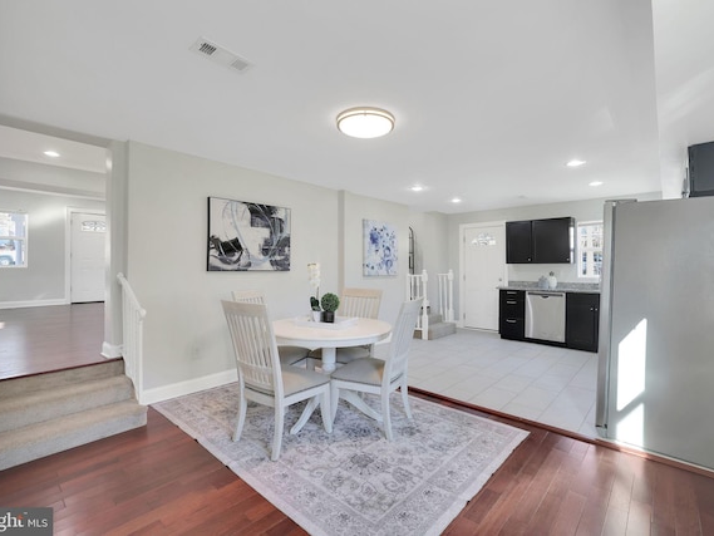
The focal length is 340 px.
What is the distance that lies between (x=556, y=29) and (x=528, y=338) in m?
4.98

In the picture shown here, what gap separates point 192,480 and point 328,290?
2.89 m

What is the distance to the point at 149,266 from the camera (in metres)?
3.14

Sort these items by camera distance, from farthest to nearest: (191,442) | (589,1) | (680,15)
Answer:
(191,442)
(589,1)
(680,15)

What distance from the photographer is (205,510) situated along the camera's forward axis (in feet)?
5.89

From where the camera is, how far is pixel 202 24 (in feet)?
5.31

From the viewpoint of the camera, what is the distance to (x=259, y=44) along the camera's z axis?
5.72 ft

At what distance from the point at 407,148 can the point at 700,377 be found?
2.72 metres

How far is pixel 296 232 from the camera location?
434 cm

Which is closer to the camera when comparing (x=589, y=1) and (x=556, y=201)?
(x=589, y=1)

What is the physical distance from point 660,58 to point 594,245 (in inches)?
195

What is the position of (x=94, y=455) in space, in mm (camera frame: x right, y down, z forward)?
(-1734, 1240, 2325)

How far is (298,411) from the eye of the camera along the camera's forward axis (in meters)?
2.95

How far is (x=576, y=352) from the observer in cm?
494

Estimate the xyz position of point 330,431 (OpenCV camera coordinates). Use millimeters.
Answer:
(-191, 1217, 2555)

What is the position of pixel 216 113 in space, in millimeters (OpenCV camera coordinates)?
(-1017, -1122, 2520)

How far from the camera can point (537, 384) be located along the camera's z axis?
3.57 m

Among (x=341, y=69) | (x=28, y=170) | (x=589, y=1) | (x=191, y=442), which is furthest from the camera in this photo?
(x=28, y=170)

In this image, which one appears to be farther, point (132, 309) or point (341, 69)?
point (132, 309)

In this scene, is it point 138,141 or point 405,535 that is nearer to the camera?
point 405,535

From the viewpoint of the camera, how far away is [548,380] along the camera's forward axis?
12.1 feet

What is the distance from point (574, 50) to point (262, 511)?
112 inches

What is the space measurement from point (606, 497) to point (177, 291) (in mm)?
3573
